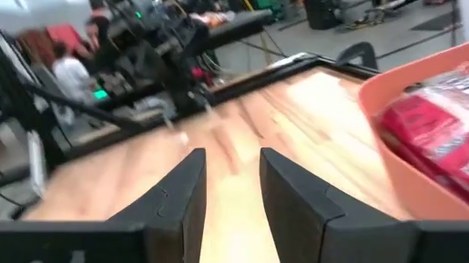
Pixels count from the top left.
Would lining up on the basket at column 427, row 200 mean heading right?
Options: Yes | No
Yes
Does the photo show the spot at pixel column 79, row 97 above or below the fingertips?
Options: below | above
above
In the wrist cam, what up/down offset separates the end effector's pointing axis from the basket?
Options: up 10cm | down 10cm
down 10cm
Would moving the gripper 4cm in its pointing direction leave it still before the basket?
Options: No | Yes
Yes
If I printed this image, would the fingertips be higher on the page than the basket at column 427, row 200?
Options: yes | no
yes
